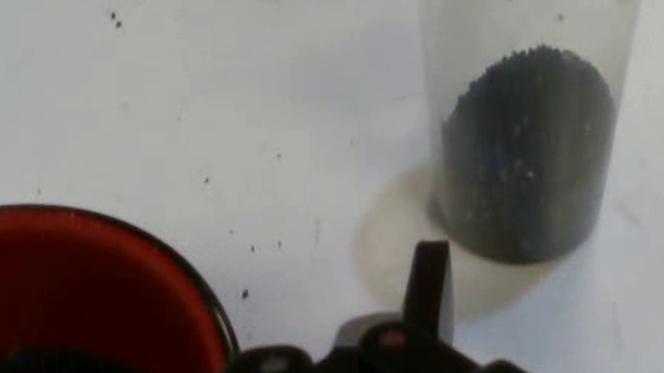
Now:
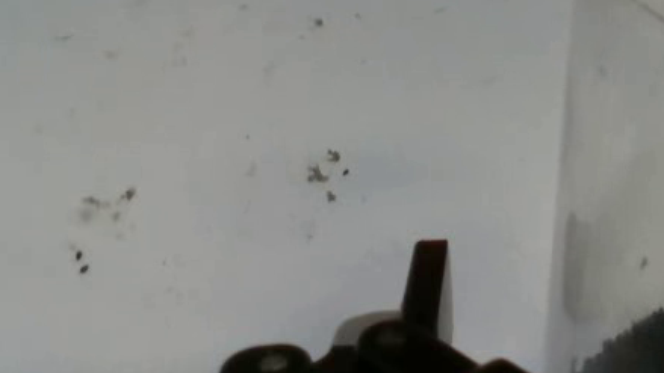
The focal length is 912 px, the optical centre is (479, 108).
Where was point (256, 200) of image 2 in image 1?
out of view
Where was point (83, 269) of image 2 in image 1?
[119, 24]
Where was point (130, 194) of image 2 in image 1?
out of view
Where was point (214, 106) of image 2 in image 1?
out of view
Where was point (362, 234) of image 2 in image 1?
out of view
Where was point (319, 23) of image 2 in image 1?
out of view
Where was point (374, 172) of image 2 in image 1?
out of view
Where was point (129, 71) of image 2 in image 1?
out of view
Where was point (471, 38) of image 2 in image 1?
out of view
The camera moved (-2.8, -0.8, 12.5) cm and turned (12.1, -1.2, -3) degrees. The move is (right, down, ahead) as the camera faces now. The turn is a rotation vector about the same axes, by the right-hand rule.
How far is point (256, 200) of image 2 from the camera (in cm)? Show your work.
In image 1: out of view, so can't triangulate
Depth by eye: about 31.2 cm
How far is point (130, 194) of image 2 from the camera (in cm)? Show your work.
In image 1: out of view, so can't triangulate
Depth by eye: about 31.4 cm
